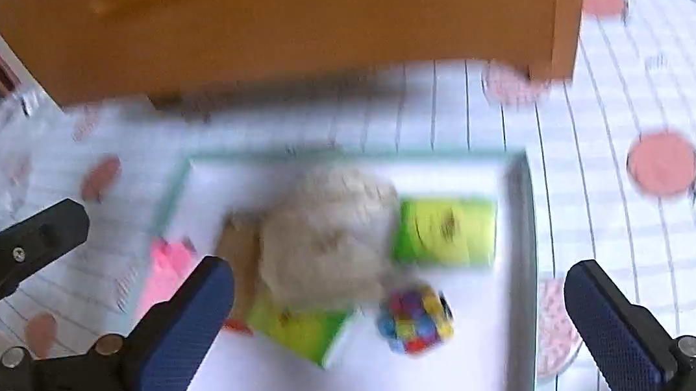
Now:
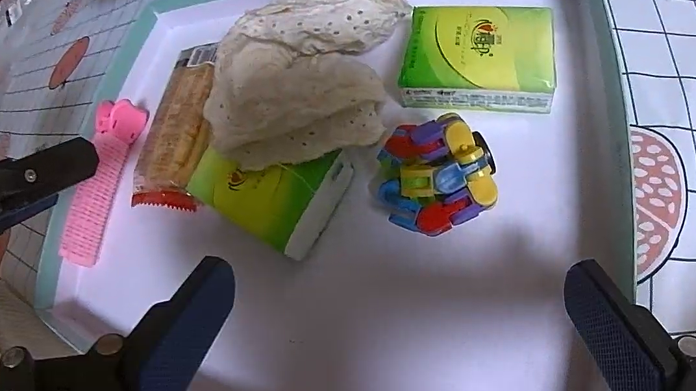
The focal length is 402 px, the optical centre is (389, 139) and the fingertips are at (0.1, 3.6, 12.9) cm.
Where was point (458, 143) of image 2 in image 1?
[430, 306]
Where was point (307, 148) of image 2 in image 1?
[334, 301]
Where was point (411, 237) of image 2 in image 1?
[402, 357]
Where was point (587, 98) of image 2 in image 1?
[519, 256]
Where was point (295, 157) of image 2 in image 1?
[325, 306]
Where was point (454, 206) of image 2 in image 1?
[428, 340]
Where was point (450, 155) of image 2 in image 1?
[425, 313]
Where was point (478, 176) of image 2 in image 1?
[442, 324]
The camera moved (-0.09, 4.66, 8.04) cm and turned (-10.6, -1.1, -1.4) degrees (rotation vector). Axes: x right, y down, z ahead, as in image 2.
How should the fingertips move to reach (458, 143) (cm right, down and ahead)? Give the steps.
Same point in image 1: (430, 306)
Lens distortion: too large to triangulate
Estimated depth ≈ 14.2 cm
Right of the camera = (x − centre x) × depth ÷ focal length = (458 − 389) × 14.2 ÷ 402 = 2.4 cm
Down from the camera = (y − centre y) × depth ÷ focal length = (143 − 139) × 14.2 ÷ 402 = 0.1 cm
From the fingertips = (right, down, depth) − fingertips = (2.4, 0.1, 14.2) − (0.1, 3.6, 12.9) = (2.3, -3.5, 1.3) cm
Between the fingers? no
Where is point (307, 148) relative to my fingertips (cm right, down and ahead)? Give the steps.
Same point in image 1: (334, 301)
Lens distortion: too large to triangulate
Estimated depth ≈ 15.0 cm
Right of the camera = (x − centre x) × depth ÷ focal length = (307 − 389) × 15.0 ÷ 402 = -3.1 cm
Down from the camera = (y − centre y) × depth ÷ focal length = (148 − 139) × 15.0 ÷ 402 = 0.3 cm
From the fingertips = (right, down, depth) − fingertips = (-3.1, 0.3, 15.0) − (0.1, 3.6, 12.9) = (-3.2, -3.3, 2.1) cm
Between the fingers? no
